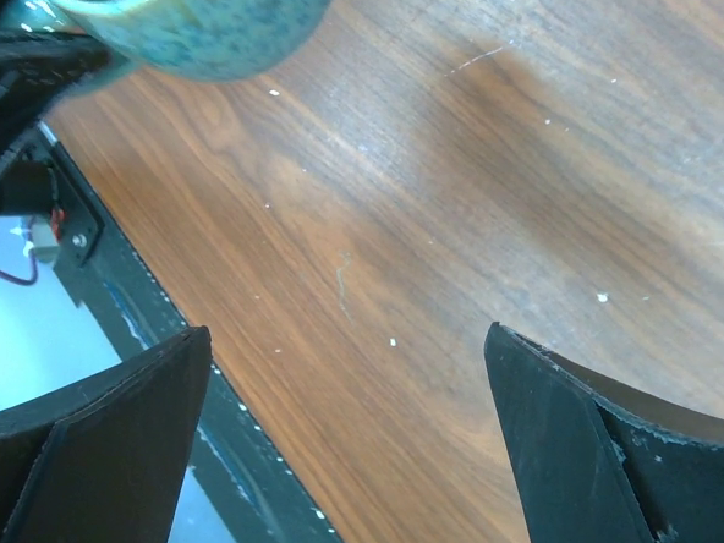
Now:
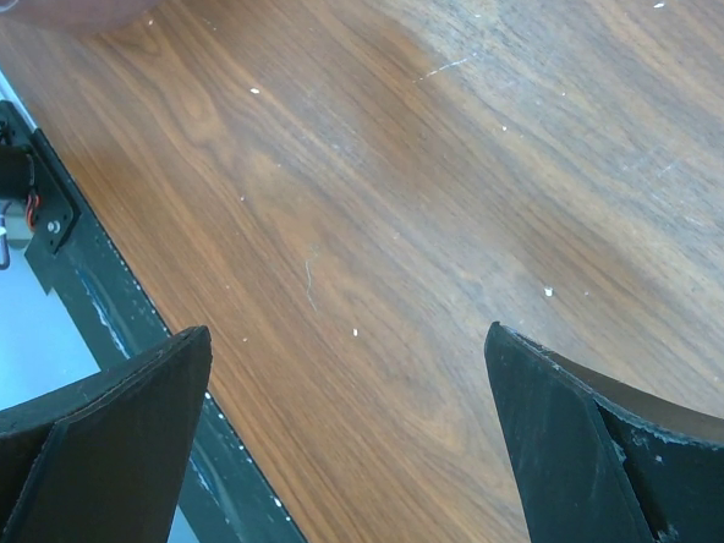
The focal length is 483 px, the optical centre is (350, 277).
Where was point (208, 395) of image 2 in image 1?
[242, 406]
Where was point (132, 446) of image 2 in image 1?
on the gripper
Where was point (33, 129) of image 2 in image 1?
[53, 142]
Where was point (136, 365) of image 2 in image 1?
on the gripper
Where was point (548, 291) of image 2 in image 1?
[602, 297]
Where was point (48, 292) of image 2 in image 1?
[78, 306]
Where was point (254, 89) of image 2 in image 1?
[274, 91]
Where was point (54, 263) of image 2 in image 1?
[82, 276]
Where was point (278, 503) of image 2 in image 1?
[320, 515]
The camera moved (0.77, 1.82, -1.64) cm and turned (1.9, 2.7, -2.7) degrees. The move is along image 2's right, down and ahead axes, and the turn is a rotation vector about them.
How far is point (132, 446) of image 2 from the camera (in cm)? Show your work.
Same point in image 1: it moves with the camera, so can't triangulate
Depth by eye ~ 9.7 cm
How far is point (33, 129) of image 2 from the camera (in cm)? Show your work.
Same point in image 1: (53, 142)
Lens distortion: small
Without the rotation = (53, 142) rotated by (-1.9, -2.7, 2.7) degrees = (30, 141)
Disparity in y = 141 - 129 = 12 px
Pixels from centre = 141 - 277 = -136 px
Depth = (focal length * move down - pixels from centre * move ahead) / disparity = (483 * 1.82 - (-136) * (-1.64)) / 12 = (879.06 - 223.04) / 12 = 656.02 / 12 = 54.7 cm
